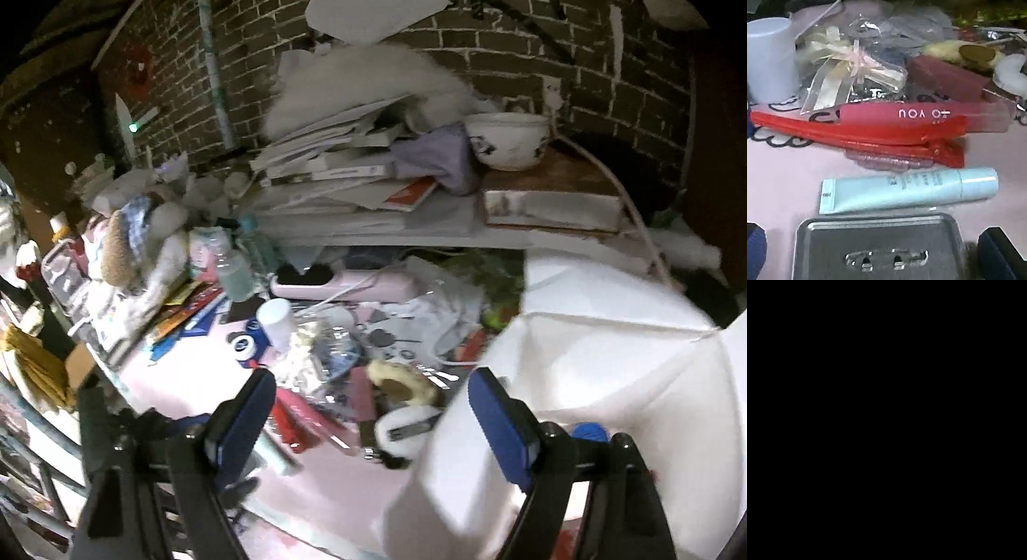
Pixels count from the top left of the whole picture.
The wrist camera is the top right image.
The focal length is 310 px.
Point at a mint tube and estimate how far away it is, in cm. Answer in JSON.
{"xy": [909, 190], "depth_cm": 13.3}
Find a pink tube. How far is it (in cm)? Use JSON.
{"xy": [919, 114], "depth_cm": 17.1}
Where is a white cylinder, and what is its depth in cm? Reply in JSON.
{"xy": [766, 59], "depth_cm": 18.5}
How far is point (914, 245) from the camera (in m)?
0.12
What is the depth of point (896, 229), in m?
0.12
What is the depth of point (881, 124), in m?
0.17
